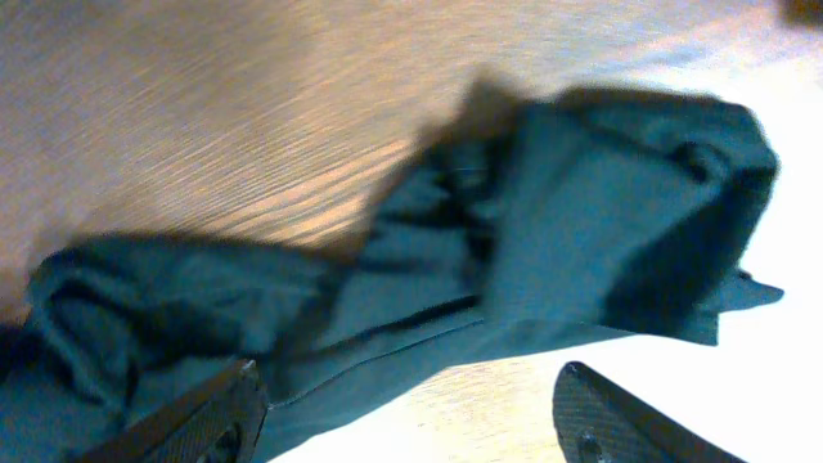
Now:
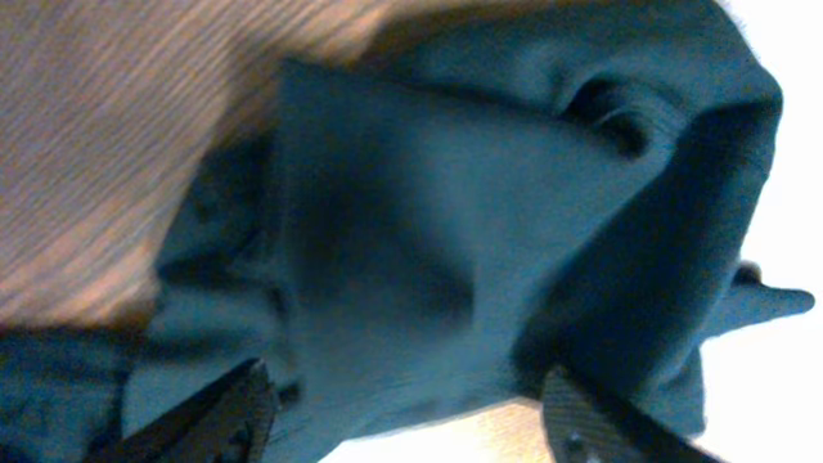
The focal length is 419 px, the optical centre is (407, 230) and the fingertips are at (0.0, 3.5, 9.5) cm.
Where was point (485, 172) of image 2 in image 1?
[618, 182]
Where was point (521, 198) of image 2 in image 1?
[633, 200]
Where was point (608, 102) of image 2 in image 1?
[691, 154]
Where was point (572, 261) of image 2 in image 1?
[650, 245]
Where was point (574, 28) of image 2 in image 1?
[677, 114]
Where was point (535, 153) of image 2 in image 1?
[650, 174]
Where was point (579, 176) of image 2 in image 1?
[669, 191]
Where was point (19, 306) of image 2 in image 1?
[251, 226]
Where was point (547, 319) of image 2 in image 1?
[630, 278]
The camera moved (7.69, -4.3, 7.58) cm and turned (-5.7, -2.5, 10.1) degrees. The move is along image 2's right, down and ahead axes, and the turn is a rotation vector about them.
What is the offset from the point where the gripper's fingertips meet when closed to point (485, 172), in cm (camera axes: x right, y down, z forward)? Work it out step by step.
Match in image 1: (618, 182)
Lens distortion: small
With the camera's turn undone = (618, 182) rotated by (5.7, 2.5, -10.1) degrees = (630, 98)
Shift in x = 630 − 485 = 145 px
Pixels from centre = 630 − 407 = 223 px
Depth = (focal length × move right − pixels from centre × move ahead) ÷ shift = (419 × 7.69 − 223 × 7.58) ÷ 145 = (3222.11 − 1690.34) ÷ 145 = 1531.77 ÷ 145 = 10.6 cm
Right of the camera = (x − centre x) × depth ÷ focal length = (485 − 407) × 10.6 ÷ 419 = 2.0 cm
Down from the camera = (y − centre y) × depth ÷ focal length = (172 − 230) × 10.6 ÷ 419 = -1.5 cm
Offset = (right, down, depth) − fingertips = (2.0, -1.5, 10.6) − (0.0, 3.5, 9.5) = (2.0, -5.0, 1.1) cm
Would closing now pinch that exact spot? no
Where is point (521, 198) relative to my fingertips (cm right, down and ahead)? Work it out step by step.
Match in image 1: (633, 200)
Lens distortion: small
With the camera's turn undone = (633, 200) rotated by (5.7, 2.5, -10.1) degrees = (648, 114)
Shift in x = 648 − 521 = 127 px
Pixels from centre = 648 − 407 = 241 px
Depth = (focal length × move right − pixels from centre × move ahead) ÷ shift = (419 × 7.69 − 241 × 7.58) ÷ 127 = (3222.11 − 1826.78) ÷ 127 = 1395.33 ÷ 127 = 11.0 cm
Right of the camera = (x − centre x) × depth ÷ focal length = (521 − 407) × 11.0 ÷ 419 = 3.0 cm
Down from the camera = (y − centre y) × depth ÷ focal length = (198 − 230) × 11.0 ÷ 419 = -0.8 cm
Offset = (right, down, depth) − fingertips = (3.0, -0.8, 11.0) − (0.0, 3.5, 9.5) = (3.0, -4.3, 1.5) cm
Would closing now pinch that exact spot? no
